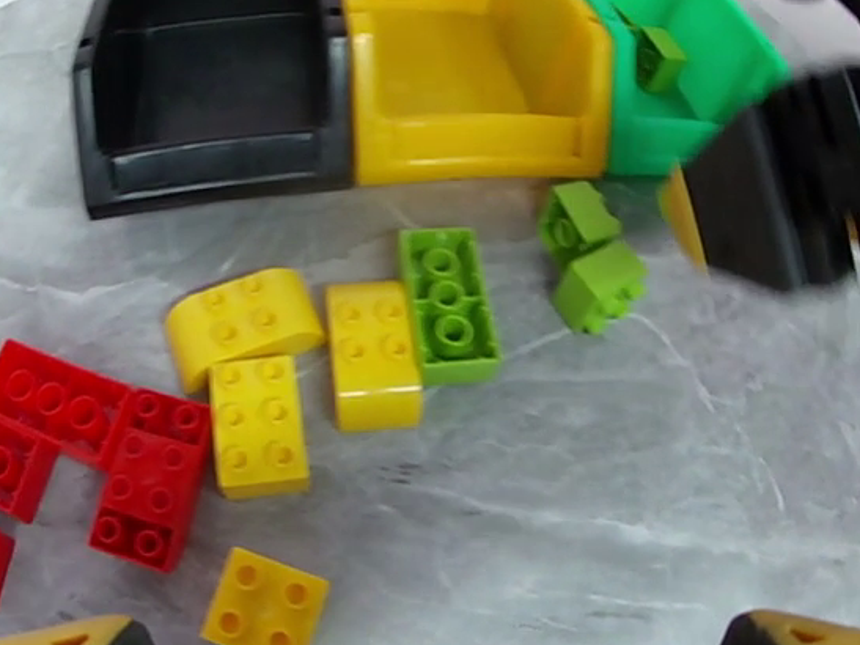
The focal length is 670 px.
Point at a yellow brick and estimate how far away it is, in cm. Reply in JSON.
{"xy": [371, 334], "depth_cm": 25.5}
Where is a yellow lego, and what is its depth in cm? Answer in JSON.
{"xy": [266, 603], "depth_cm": 18.4}
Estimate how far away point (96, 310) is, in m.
0.260
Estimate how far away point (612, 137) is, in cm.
29.7
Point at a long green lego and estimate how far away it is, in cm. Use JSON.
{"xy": [441, 268], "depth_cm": 28.0}
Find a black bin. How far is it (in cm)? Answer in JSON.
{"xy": [214, 58], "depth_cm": 34.0}
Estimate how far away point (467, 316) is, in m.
0.272
